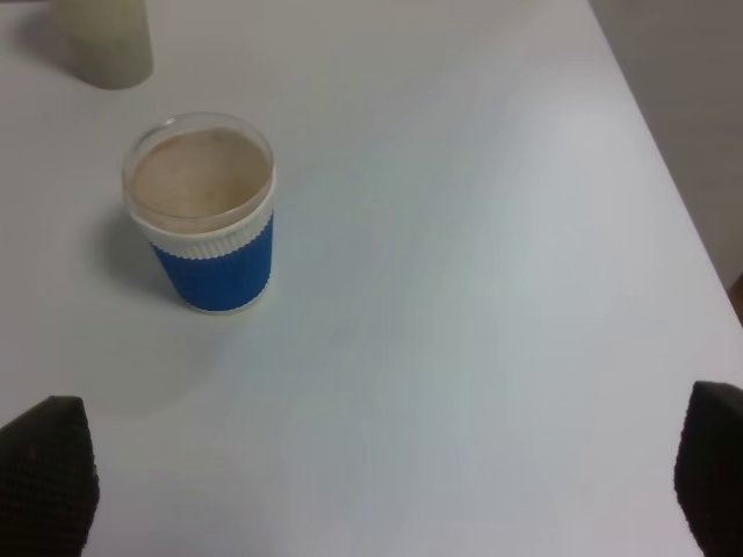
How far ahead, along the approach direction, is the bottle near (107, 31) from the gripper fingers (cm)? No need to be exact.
About 40 centimeters
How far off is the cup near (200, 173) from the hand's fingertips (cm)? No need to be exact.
About 27 centimeters
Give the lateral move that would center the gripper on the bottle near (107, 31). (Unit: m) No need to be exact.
0.18 meters to the left
